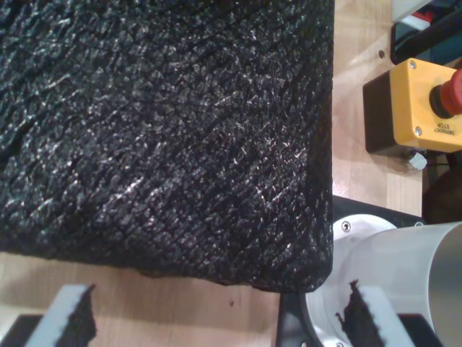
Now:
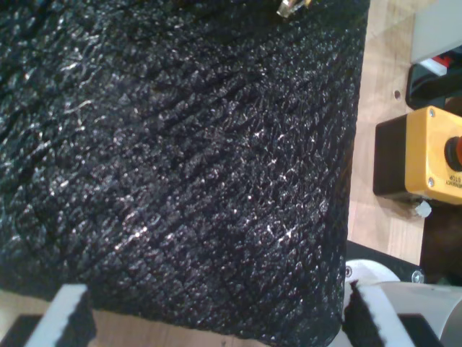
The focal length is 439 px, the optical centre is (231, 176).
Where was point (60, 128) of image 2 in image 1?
[42, 102]
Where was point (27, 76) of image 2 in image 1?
[8, 60]
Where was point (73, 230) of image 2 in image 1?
[65, 192]
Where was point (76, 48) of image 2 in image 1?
[51, 31]
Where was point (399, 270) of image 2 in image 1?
[400, 222]
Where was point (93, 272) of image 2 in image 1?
[86, 230]
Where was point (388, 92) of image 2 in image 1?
[372, 52]
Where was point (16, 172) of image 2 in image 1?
[7, 144]
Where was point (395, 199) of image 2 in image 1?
[390, 155]
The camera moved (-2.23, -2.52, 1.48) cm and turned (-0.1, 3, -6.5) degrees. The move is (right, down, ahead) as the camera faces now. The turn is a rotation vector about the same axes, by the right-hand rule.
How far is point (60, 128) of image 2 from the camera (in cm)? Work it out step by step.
Match in image 1: (42, 102)
Lens distortion: small
Without the rotation = (42, 102) rotated by (0.1, -3, 6.5) degrees = (24, 77)
Disparity in y = 77 - 128 = -51 px
Pixels from centre = 77 - 176 = -99 px
Depth = (focal length · move down - pixels from centre · move ahead) / disparity = (439 · (-2.52) - (-99) · 1.48) / (-51) = (-1106.28 - (-146.52)) / (-51) = -959.76 / (-51) = 18.8 cm
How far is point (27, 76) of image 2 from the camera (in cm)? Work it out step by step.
Match in image 1: (8, 60)
Lens distortion: small
Without the rotation = (8, 60) rotated by (0.1, -3, 6.5) degrees = (-7, 29)
Disparity in y = 29 - 76 = -47 px
Pixels from centre = 29 - 176 = -147 px
Depth = (focal length · move down - pixels from centre · move ahead) / disparity = (439 · (-2.52) - (-147) · 1.48) / (-47) = (-1106.28 - (-217.56)) / (-47) = -888.72 / (-47) = 18.9 cm
